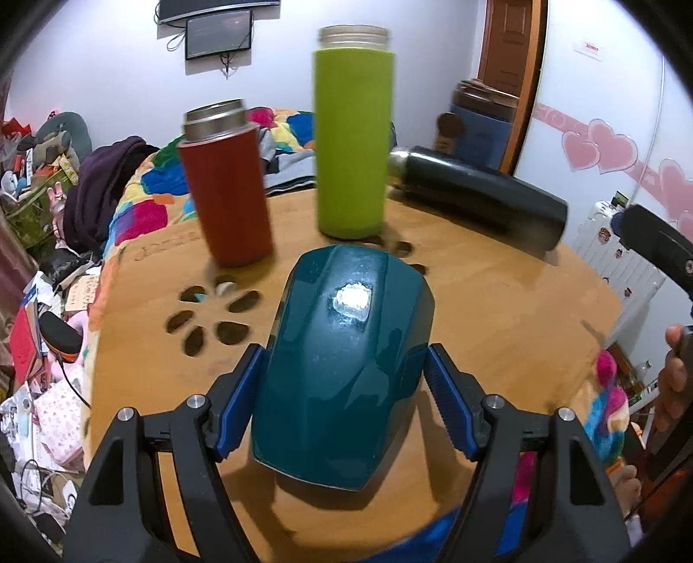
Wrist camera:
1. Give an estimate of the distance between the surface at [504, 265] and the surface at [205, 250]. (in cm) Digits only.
28.6
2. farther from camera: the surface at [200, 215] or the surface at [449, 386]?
surface at [200, 215]
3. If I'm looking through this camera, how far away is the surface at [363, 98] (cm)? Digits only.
15.5
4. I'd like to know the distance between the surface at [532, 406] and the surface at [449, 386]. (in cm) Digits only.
10.1
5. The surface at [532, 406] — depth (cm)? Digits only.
12.4
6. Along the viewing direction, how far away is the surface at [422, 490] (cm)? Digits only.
9.7
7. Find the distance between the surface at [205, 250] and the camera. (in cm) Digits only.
22.9
